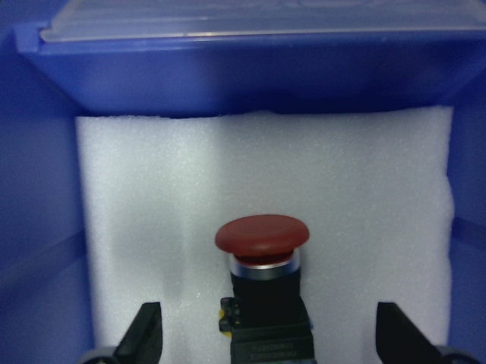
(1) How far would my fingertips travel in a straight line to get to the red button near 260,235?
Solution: 3.9 cm.
